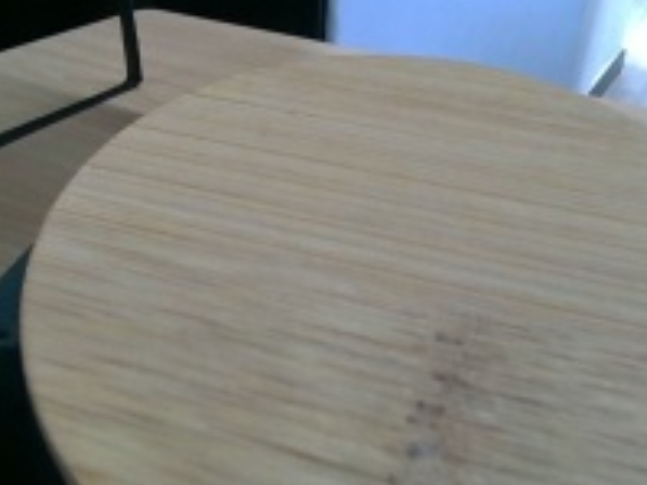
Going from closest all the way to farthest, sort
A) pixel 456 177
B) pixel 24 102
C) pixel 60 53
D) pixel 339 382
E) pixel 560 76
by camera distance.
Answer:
pixel 339 382 → pixel 456 177 → pixel 24 102 → pixel 60 53 → pixel 560 76

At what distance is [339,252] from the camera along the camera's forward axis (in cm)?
7.4

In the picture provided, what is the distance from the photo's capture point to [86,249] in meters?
0.073

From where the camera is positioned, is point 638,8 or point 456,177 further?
point 638,8

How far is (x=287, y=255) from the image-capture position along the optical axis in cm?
7.3

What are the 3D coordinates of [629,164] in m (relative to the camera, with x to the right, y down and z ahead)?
(0.037, -0.010, 0.087)

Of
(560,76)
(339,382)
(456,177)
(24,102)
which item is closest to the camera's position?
(339,382)

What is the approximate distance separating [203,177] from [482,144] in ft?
0.115

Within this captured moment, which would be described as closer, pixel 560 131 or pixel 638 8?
pixel 560 131

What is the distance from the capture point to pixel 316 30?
1.841 metres

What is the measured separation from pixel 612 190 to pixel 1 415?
0.240 ft

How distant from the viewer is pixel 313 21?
1.818 metres

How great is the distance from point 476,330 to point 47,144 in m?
0.462

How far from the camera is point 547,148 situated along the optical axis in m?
0.089

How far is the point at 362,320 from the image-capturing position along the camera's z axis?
67 mm

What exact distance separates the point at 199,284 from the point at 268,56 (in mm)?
591

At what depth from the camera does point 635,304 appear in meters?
0.070

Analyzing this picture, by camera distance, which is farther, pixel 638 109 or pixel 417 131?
pixel 638 109

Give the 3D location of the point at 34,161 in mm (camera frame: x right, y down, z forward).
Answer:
(-189, -53, 453)

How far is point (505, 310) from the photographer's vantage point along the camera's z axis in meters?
0.069

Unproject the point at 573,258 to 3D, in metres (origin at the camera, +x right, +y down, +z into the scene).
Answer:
(0.026, 0.002, 0.075)

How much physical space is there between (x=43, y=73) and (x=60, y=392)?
59.5 centimetres
